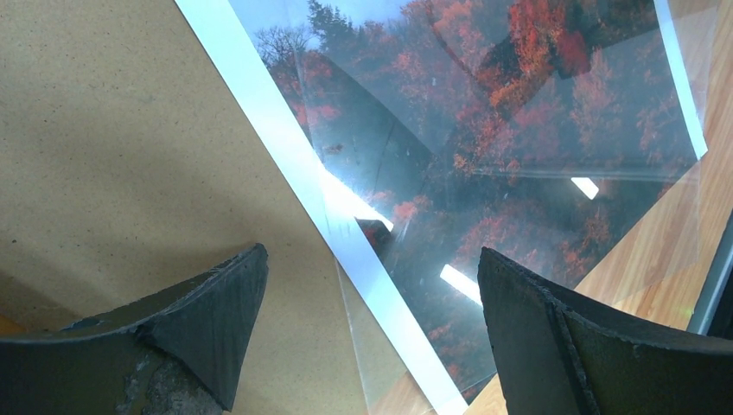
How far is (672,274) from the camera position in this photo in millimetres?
291

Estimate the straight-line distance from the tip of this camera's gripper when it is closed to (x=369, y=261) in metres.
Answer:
0.024

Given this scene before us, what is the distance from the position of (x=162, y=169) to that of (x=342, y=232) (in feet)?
0.242

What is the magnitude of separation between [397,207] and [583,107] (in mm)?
143

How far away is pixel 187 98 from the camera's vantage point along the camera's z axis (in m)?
0.132

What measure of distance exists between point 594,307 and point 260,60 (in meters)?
0.136

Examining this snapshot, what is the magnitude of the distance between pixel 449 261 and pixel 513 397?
86mm

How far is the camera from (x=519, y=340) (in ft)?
0.356

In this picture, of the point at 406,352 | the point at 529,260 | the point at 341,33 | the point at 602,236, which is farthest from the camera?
the point at 602,236

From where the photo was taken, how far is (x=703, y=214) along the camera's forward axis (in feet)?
0.995

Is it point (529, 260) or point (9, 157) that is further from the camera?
point (529, 260)

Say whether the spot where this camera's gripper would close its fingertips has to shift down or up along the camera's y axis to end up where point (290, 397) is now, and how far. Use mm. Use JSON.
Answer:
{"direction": "down", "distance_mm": 65}

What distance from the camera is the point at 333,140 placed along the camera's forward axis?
0.158 metres

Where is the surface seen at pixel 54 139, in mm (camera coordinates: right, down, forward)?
(-101, -23, 117)

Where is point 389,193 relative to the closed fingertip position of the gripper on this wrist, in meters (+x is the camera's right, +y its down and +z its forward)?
(0.009, -0.026, 0.024)

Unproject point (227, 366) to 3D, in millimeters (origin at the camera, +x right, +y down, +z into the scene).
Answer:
(-44, 47, 112)

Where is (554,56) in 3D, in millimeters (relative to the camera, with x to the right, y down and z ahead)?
(103, -88, 211)

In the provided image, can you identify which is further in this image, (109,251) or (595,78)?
(595,78)

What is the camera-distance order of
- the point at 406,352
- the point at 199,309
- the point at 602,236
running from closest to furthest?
the point at 199,309 → the point at 406,352 → the point at 602,236

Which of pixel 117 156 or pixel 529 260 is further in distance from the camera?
pixel 529 260

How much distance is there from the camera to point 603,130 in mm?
238

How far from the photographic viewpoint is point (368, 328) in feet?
0.579

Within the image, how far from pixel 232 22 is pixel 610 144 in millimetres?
235

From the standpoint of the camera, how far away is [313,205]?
15.8 cm

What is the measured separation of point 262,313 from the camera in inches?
6.07

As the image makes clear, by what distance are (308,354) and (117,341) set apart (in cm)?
11.2

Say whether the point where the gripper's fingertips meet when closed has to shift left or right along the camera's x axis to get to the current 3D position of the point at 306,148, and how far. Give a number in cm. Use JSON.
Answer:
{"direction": "left", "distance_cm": 2.6}
